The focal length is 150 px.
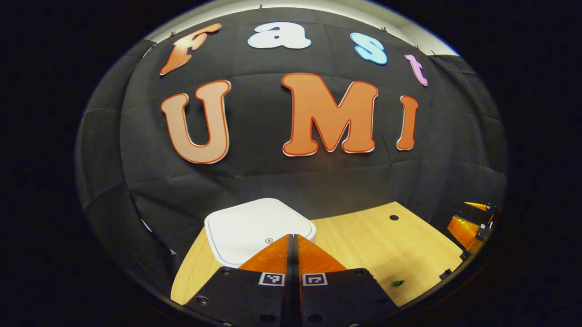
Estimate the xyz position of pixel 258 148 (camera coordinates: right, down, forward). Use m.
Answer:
(-0.090, -0.061, 0.410)

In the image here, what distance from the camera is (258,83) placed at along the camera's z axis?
0.326 m

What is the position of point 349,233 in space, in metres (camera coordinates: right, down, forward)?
(0.244, 0.308, 0.505)

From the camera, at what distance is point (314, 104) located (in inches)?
14.43

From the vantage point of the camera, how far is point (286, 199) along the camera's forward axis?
506mm

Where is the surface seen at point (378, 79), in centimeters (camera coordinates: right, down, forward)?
(30.8, -34.8, 34.5)

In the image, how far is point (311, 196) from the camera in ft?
1.698

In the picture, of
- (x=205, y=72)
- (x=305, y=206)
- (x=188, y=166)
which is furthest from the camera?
(x=305, y=206)

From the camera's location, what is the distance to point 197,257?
36.5cm

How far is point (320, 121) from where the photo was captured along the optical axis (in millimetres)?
391

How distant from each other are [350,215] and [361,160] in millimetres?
331

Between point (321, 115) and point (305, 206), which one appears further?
point (305, 206)

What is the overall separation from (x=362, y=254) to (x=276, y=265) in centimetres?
49.0

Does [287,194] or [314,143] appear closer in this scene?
[314,143]

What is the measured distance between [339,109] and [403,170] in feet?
1.557

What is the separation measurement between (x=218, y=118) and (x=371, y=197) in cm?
68.3

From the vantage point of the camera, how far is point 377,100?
1.236 feet

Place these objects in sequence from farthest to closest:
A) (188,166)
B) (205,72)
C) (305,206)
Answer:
(305,206), (188,166), (205,72)

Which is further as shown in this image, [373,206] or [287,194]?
[373,206]

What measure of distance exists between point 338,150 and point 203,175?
46.9 centimetres

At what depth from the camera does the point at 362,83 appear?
0.346 m

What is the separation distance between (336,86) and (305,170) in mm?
312

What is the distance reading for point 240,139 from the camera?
0.391 metres
